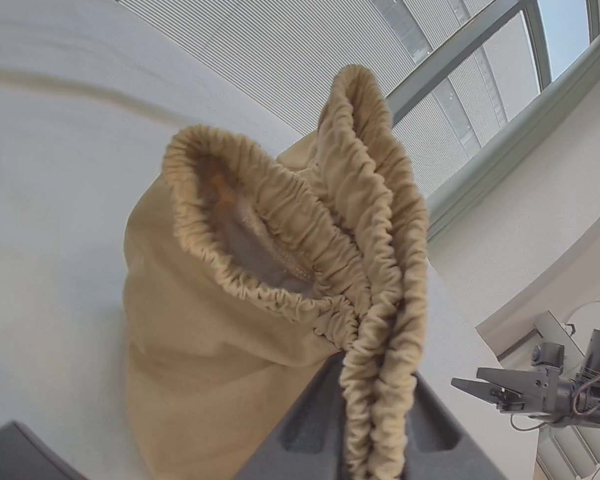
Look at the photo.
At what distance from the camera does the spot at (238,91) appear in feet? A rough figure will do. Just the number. 3
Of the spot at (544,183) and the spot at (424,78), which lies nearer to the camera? spot at (424,78)
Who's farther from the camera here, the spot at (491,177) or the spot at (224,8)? spot at (491,177)
